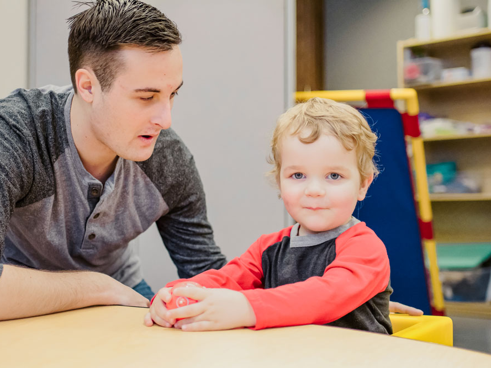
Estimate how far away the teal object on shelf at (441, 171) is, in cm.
301.2
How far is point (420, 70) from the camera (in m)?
3.039
